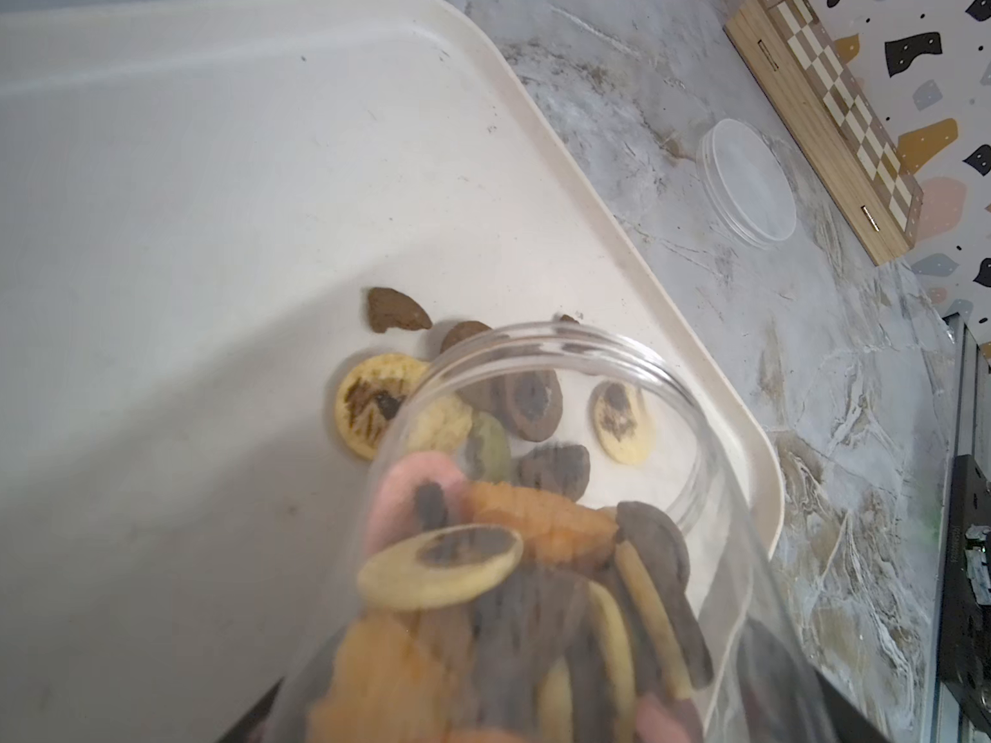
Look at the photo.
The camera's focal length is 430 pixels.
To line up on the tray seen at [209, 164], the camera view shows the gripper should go up.
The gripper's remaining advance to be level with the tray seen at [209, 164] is 3 in.
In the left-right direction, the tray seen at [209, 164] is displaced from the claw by 4 in left.
